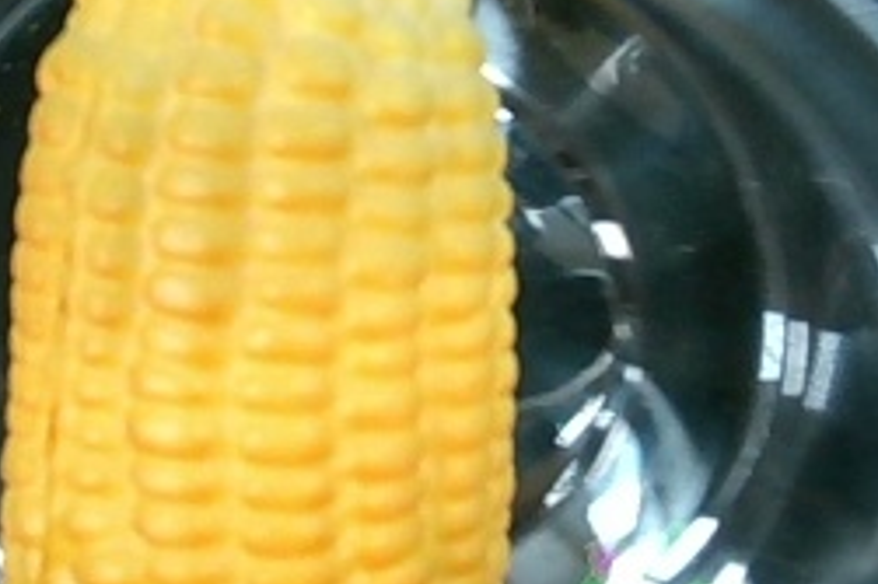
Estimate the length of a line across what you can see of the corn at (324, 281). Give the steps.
True size ≈ 4.4 cm
Opposite edges: (12, 281), (515, 281)
Apparent size = 515 − 12 = 503 px
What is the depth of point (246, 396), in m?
0.108
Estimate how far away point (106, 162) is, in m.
0.109
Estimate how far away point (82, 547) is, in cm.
11.1
